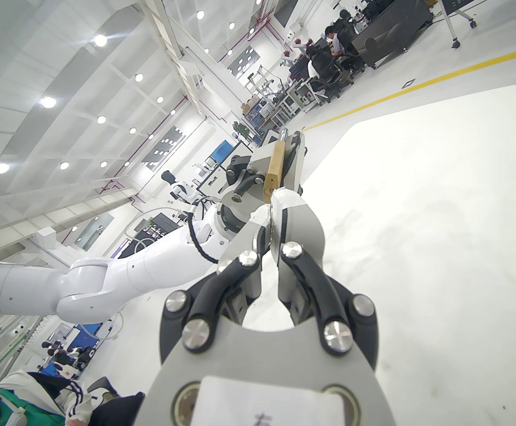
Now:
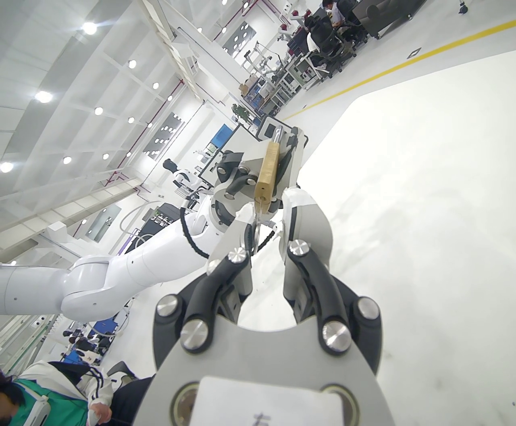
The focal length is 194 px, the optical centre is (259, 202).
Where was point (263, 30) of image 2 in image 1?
[267, 55]
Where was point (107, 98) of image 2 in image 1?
[111, 108]
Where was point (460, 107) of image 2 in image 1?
[453, 136]
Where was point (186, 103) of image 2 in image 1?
[188, 118]
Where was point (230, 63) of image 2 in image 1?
[233, 83]
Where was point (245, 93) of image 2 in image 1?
[247, 112]
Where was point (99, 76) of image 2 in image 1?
[106, 86]
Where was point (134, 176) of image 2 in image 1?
[130, 185]
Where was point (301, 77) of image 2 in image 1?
[301, 100]
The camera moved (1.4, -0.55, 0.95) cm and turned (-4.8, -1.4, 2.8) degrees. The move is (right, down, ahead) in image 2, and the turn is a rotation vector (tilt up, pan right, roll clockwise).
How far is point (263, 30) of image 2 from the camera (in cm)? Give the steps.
Same point in image 1: (267, 55)
Lens distortion: too large to triangulate
Depth ~ 499.8 cm
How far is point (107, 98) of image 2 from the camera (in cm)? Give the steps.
Same point in image 1: (111, 108)
Lens distortion: too large to triangulate
Depth ~ 366.1 cm
